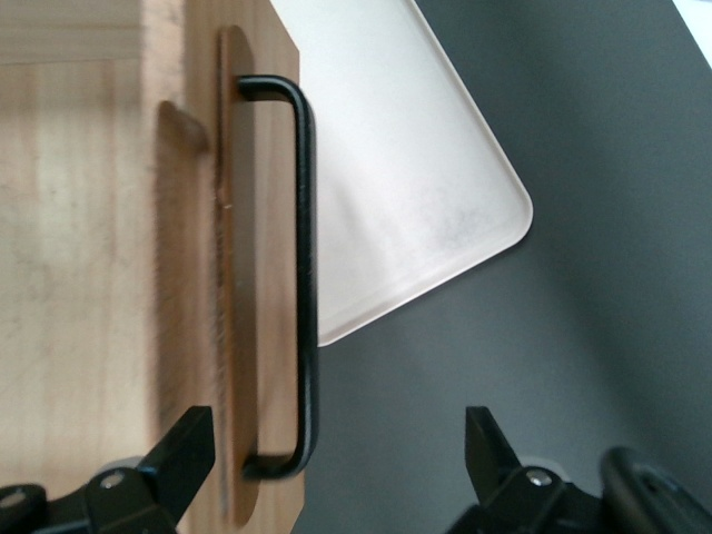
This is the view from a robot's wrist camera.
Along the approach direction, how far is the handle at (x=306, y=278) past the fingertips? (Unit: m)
0.022
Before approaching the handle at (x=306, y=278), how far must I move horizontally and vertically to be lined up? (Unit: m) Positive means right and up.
[-0.012, 0.046]
